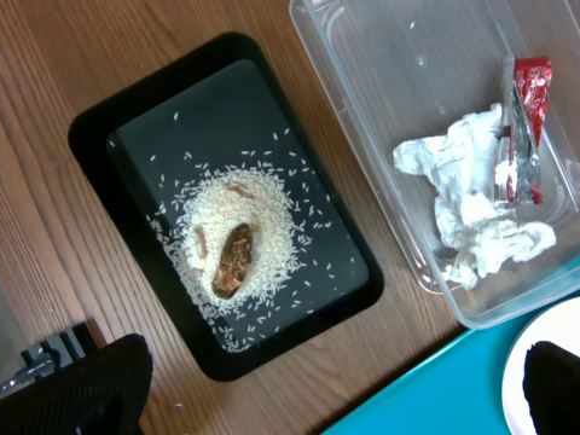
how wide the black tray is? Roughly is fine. 19 cm
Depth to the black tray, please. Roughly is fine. 37 cm
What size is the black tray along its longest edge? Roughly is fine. 28 cm
